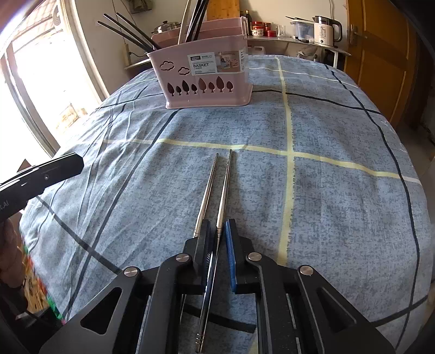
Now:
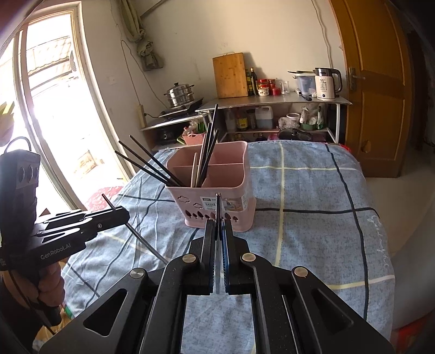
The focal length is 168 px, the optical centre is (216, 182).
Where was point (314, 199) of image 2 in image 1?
[319, 91]
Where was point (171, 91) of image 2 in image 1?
[159, 28]
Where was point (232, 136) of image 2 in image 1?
hidden
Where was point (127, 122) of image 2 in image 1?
[110, 61]
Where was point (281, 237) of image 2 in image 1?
[289, 110]
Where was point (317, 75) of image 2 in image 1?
[317, 22]
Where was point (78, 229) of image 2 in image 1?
moved
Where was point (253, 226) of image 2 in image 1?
[251, 101]
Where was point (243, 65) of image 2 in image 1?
[238, 7]
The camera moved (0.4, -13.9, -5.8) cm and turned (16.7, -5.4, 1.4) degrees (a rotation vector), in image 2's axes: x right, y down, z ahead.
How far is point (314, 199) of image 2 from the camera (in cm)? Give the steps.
In image 1: (319, 91)
Lens distortion: too large to triangulate
Estimated depth ≈ 31.3 cm
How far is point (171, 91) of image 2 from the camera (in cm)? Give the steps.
In image 1: (159, 28)
Lens distortion: too large to triangulate
Estimated depth ≈ 132.4 cm
